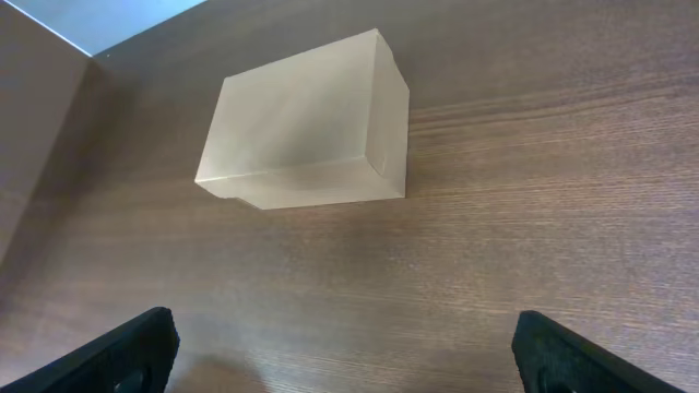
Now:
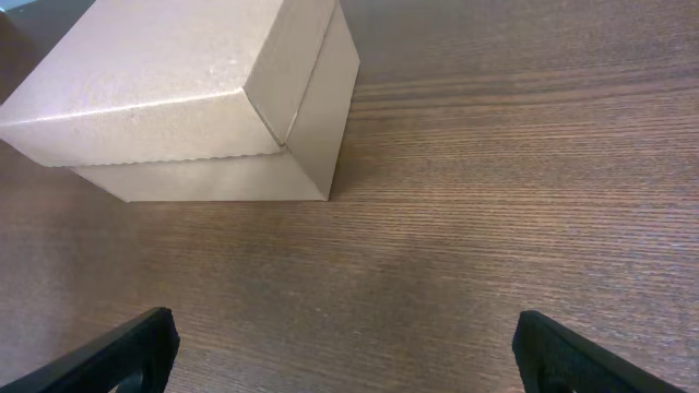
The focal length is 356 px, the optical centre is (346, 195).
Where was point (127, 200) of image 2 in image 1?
[261, 209]
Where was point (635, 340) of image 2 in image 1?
[595, 263]
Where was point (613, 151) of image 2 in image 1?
[587, 149]
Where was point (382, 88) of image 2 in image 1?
[429, 112]
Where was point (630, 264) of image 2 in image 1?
[595, 221]
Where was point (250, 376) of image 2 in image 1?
[377, 307]
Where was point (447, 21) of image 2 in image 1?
[470, 51]
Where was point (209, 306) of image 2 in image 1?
[340, 271]
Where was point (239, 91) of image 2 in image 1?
[362, 156]
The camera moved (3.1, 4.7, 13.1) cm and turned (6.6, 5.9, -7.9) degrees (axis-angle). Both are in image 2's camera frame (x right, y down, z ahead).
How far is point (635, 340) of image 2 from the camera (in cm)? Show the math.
In image 1: (595, 263)
Lens distortion: small
With the camera's turn undone = (595, 263) rotated by (-6.6, -5.9, 7.9) degrees = (537, 331)
Shift in x = 537 - 635 = -98 px
Pixels from centre = 537 - 346 = 191 px
Depth = (focal length * move right - pixels from centre * move ahead) / shift = (356 * 3.1 - 191 * 13.1) / (-98) = (1103.6 - 2502.1) / (-98) = -1398.5 / (-98) = 14.3 cm
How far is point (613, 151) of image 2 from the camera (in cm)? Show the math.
In image 1: (587, 149)
Lens distortion: small
With the camera's turn undone = (587, 149) rotated by (-6.6, -5.9, 7.9) degrees = (537, 221)
Shift in x = 537 - 613 = -76 px
Pixels from centre = 537 - 346 = 191 px
Depth = (focal length * move right - pixels from centre * move ahead) / shift = (356 * 3.1 - 191 * 13.1) / (-76) = (1103.6 - 2502.1) / (-76) = -1398.5 / (-76) = 18.4 cm
